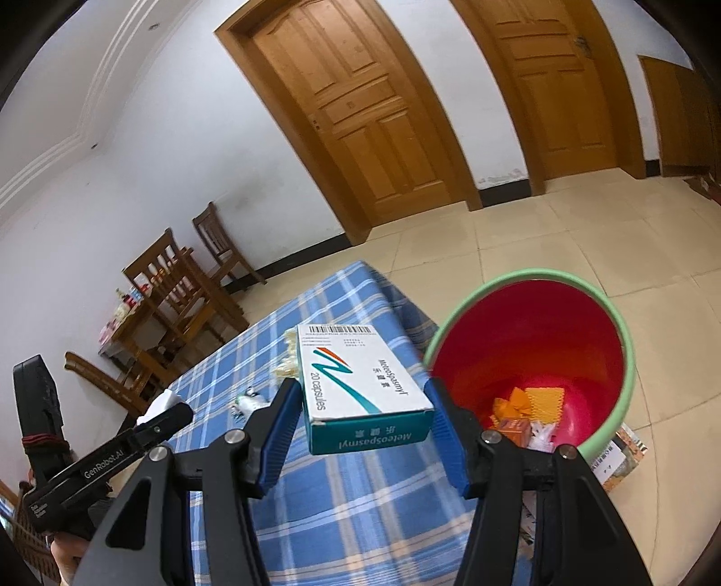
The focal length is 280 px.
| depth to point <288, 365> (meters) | 0.3 |
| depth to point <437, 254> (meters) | 1.4 |
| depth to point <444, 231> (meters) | 1.6 |
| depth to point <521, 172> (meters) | 1.3 |
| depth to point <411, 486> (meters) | 0.2 |
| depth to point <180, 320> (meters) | 1.4 |
